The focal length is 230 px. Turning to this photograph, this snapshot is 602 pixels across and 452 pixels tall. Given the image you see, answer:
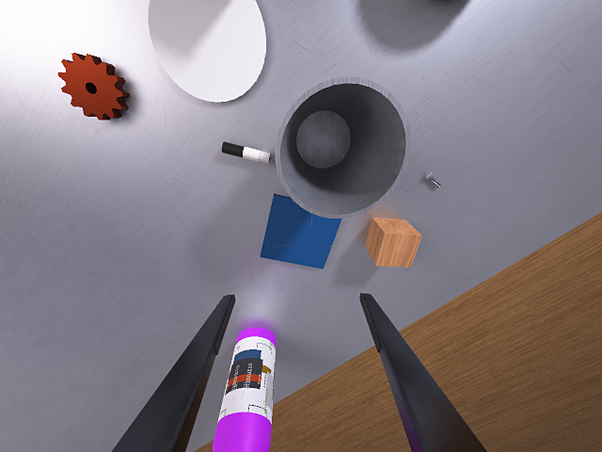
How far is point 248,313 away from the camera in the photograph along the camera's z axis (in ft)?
1.03

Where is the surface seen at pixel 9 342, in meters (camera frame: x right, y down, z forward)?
(-0.400, 0.160, 0.318)

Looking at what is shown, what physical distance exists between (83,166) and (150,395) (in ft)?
1.24

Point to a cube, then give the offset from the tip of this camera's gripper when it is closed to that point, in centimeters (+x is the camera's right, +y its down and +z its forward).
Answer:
[392, 242], offset (9.4, -2.6, 9.2)

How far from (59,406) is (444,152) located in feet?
2.24

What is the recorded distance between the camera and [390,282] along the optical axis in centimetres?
30.3

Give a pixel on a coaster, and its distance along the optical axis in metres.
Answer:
(209, 45), 0.183 metres

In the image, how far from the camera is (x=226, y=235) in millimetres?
262

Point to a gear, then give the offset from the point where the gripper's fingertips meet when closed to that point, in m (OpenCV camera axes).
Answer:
[85,85], offset (-0.171, -0.155, 0.046)

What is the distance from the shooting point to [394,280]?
0.991 feet

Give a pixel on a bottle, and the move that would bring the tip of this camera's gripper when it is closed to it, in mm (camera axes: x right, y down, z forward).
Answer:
(248, 395), offset (-54, 140, 111)

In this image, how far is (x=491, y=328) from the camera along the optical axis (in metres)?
1.33

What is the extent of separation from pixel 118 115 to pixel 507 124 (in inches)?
14.15

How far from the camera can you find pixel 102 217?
0.805 ft

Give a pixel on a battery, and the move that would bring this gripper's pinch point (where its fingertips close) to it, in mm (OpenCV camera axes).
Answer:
[245, 153], offset (-49, -110, 75)

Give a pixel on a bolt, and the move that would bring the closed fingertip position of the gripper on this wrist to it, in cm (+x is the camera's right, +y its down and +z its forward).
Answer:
(433, 179), offset (13.9, -9.1, 10.0)

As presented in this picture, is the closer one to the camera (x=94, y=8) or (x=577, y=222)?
(x=94, y=8)

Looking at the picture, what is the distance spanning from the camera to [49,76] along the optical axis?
190 millimetres

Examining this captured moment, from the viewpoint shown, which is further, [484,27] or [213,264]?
[213,264]

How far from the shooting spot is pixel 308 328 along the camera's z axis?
334mm

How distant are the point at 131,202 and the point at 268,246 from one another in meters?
0.15

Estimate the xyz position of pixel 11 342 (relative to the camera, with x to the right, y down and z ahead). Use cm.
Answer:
(-39.8, 16.0, 31.8)
